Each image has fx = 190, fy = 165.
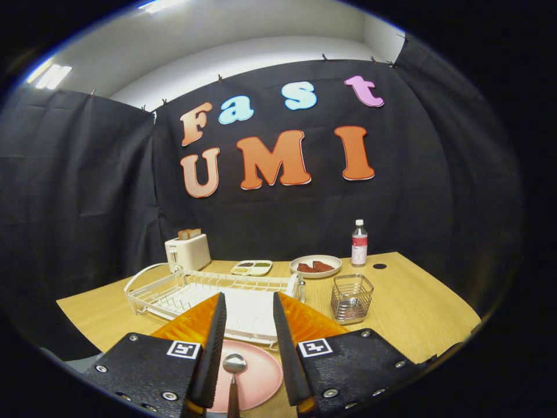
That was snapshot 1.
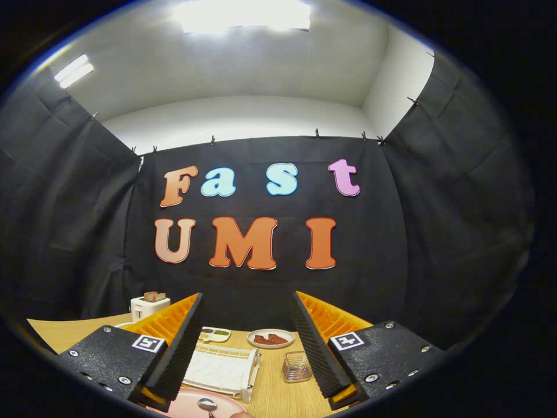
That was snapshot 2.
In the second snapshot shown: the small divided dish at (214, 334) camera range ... 24 inches.
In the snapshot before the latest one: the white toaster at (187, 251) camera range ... 25 inches.
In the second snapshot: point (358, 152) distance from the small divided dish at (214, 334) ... 55 inches.
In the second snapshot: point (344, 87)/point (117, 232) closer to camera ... Point (117, 232).
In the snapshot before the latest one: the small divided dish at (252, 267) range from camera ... 27 inches.
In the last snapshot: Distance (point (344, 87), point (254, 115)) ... 51 inches.
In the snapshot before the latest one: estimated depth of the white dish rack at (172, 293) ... 18 inches.
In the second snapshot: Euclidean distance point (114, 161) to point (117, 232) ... 23 inches.
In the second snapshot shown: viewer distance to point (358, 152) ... 45 inches.
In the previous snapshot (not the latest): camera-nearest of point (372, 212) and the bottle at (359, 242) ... The bottle at (359, 242).
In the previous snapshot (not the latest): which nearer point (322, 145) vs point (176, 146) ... Point (322, 145).
